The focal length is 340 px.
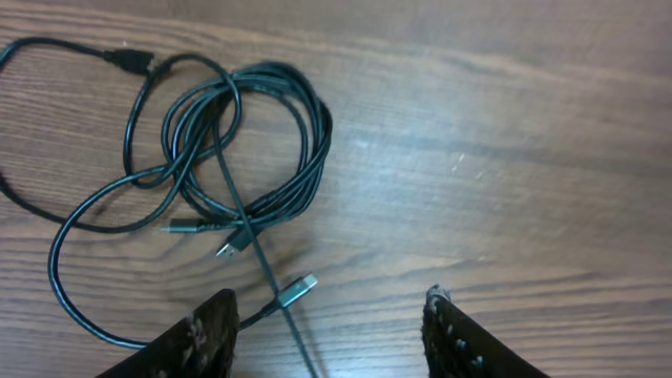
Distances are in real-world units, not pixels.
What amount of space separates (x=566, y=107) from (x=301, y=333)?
0.274 metres

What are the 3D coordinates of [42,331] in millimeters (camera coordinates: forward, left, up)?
(252, 219, -106)

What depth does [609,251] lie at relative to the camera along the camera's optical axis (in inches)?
10.58

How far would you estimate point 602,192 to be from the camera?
0.270 metres

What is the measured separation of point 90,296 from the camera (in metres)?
0.254

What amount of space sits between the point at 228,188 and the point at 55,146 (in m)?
0.135

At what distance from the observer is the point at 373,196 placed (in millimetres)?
264

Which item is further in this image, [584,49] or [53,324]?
[584,49]

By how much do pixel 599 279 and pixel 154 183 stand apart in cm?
34.8

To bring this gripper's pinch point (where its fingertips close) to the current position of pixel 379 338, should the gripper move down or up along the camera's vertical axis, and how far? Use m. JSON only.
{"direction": "down", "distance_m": 0.081}

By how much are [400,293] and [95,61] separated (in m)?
0.295

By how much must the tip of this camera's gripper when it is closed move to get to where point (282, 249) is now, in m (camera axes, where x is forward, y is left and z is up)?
(0.165, 0.040, -0.012)

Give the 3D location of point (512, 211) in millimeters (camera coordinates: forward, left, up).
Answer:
(267, -138, -17)

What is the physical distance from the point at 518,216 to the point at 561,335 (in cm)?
9.9

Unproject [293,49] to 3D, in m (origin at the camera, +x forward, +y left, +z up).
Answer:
(0.265, 0.034, 0.109)

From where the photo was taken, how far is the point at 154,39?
0.262m

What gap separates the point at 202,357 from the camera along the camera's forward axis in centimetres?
7.1

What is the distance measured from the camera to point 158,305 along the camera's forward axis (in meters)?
0.255

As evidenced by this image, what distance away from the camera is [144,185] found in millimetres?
244

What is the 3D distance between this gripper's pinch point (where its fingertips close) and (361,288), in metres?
0.172

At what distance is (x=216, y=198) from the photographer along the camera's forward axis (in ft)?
0.849

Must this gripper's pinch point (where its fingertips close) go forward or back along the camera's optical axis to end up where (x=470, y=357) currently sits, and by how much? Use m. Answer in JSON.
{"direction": "back", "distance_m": 0.030}

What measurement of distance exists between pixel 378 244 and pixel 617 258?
0.193 meters
